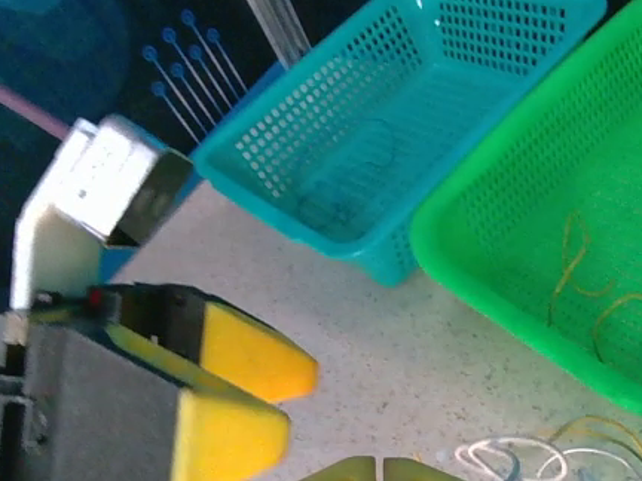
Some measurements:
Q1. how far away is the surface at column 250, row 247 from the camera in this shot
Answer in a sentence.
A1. Measured from the camera, the surface at column 250, row 247 is 0.643 m away.

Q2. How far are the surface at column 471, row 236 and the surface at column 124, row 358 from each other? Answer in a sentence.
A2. A straight line from the surface at column 471, row 236 to the surface at column 124, row 358 would be 0.356 m long.

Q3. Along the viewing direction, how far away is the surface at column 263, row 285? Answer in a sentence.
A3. The range from the camera to the surface at column 263, row 285 is 0.596 m.

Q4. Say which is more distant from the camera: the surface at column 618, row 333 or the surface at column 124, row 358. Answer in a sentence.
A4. In this photo, of the surface at column 618, row 333 and the surface at column 124, row 358, the more distant one is the surface at column 618, row 333.

